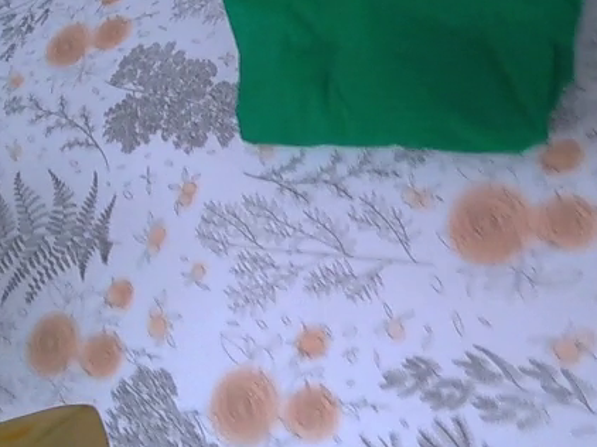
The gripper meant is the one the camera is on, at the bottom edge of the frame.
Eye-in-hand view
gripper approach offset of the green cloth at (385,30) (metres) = 0.244
